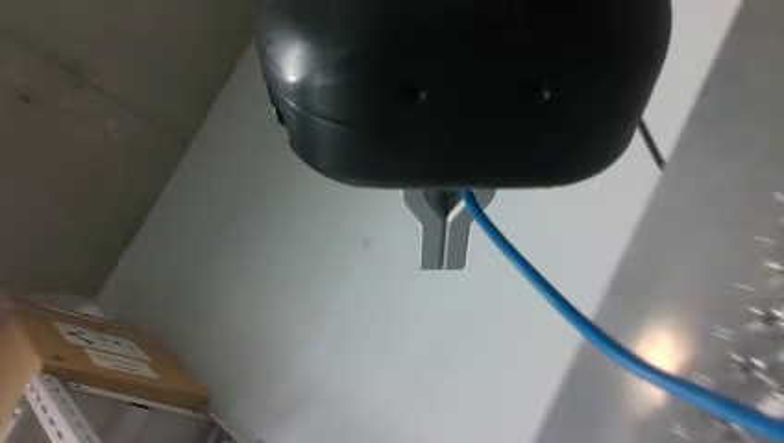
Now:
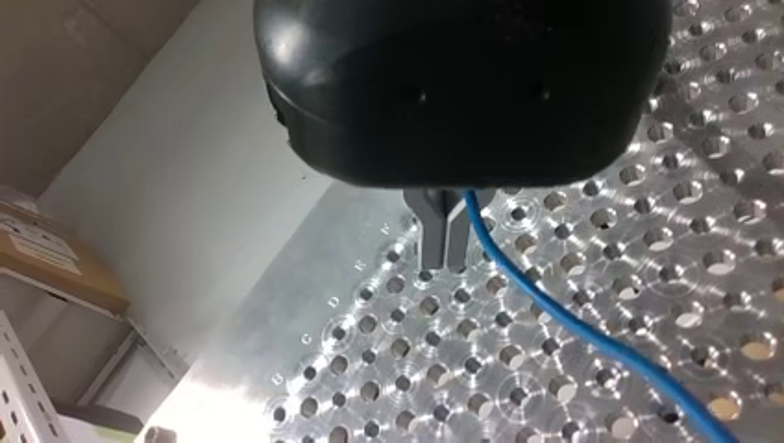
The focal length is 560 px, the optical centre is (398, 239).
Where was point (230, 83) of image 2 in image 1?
[271, 159]
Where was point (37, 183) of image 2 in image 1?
[94, 283]
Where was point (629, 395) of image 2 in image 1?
out of view
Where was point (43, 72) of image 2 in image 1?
[88, 175]
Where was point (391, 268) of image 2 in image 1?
out of view
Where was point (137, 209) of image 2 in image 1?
[199, 298]
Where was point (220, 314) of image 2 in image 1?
[303, 400]
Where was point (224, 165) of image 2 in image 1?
[280, 242]
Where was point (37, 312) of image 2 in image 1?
[123, 426]
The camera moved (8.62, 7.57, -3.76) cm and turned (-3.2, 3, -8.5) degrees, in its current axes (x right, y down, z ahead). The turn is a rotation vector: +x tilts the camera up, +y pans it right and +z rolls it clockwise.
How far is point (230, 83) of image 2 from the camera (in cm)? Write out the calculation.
Same point in image 1: (271, 159)
Lens distortion: small
With the camera's turn undone = (271, 159) rotated by (3.2, -3, 8.5) degrees = (254, 105)
Disparity in x = 254 - 230 = 24 px
Pixels from centre = 254 - 398 = -144 px
Depth = (focal length * move right - pixels from centre * move ahead) / disparity = (560 * 8.62 - (-144) * (-3.76)) / 24 = (4827.2 - 541.44) / 24 = 4285.76 / 24 = 178.6 cm
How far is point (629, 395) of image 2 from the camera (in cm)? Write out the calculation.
Same point in image 1: out of view, so can't triangulate
Depth by eye: about 17.0 cm
